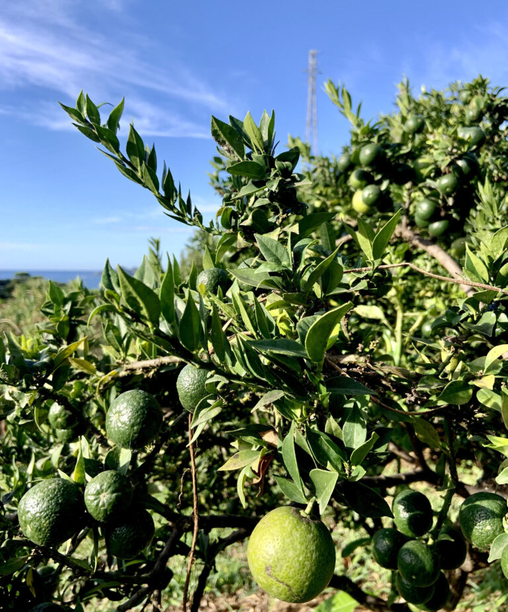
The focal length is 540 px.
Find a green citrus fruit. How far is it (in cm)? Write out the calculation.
Location: (291, 555)
Opposite edges: (272, 510), (309, 599)
Size in the image = √((309 − 272)² + (599 − 510)²) = 96 px
Actual size ≈ 7.5 cm
Distance = focal length × actual size / size in the image = 540 × 7.5 / 96 = 42.2 cm
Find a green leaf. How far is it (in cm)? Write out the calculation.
Location: (292, 457)
Opposite edges: (291, 421), (302, 493)
Size in the image = √((302 − 291)² + (493 − 421)²) = 73 px
Actual size ≈ 5.4 cm
Distance = focal length × actual size / size in the image = 540 × 5.4 / 73 = 39.9 cm
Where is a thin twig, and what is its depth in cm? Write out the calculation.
Location: (194, 517)
Opposite edges: (186, 610), (192, 415)
Size in the image = √((192 − 186)² + (610 − 415)²) = 195 px
Actual size ≈ 16.4 cm
Distance = focal length × actual size / size in the image = 540 × 16.4 / 195 = 45.4 cm
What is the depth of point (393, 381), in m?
0.530
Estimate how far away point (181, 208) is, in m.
0.572
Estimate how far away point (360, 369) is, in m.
0.490
